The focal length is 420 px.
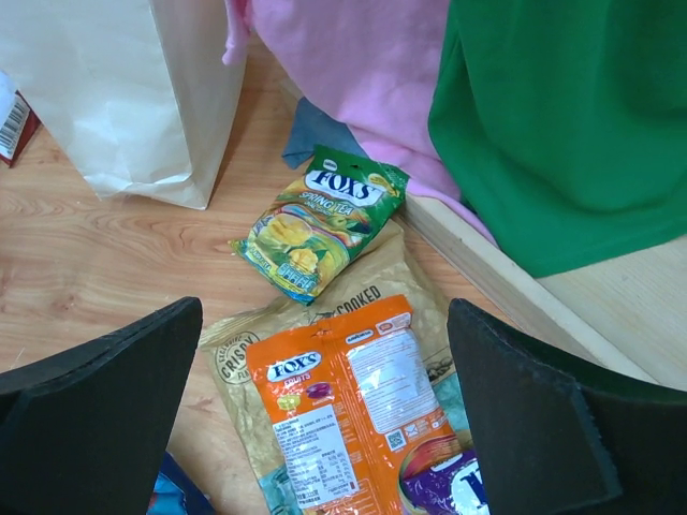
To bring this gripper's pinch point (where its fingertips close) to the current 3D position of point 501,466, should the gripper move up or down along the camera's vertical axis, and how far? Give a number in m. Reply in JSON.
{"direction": "down", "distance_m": 0.033}

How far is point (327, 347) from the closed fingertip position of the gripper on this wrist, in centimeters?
18.0

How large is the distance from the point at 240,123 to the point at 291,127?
0.07m

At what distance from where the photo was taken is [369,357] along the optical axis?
0.31 metres

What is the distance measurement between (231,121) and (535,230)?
1.087 ft

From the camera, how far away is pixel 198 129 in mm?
381

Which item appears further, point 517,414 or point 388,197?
point 388,197

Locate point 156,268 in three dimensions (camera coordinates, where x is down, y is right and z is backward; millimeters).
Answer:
(15, -193, -437)

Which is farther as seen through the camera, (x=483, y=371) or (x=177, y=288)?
(x=177, y=288)

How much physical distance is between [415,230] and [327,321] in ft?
0.44

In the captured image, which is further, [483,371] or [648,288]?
[648,288]

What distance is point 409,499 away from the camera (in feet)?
0.92

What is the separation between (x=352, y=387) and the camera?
0.30 m

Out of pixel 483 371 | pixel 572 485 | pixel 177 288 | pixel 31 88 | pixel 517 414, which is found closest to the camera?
pixel 572 485

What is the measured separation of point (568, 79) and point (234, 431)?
1.160ft

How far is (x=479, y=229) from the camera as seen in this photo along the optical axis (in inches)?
14.25

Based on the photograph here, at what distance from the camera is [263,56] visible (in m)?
0.57

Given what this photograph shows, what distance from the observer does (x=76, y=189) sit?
19.93 inches

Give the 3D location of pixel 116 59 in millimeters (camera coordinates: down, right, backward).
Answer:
(-139, -159, -294)

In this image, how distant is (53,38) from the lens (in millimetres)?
280

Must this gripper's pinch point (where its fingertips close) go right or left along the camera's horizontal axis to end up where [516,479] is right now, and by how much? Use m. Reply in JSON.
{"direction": "right", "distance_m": 0.047}

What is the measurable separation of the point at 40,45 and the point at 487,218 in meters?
0.36

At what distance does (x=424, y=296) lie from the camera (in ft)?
1.14

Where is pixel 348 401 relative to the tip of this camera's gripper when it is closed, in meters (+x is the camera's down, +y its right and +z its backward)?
(0.086, 0.012, -0.151)

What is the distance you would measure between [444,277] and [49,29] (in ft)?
1.17

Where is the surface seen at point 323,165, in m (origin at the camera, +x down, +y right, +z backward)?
(-0.096, -0.018, -0.451)

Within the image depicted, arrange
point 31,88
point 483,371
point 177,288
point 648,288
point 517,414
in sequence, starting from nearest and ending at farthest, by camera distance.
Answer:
point 517,414 < point 483,371 < point 31,88 < point 648,288 < point 177,288
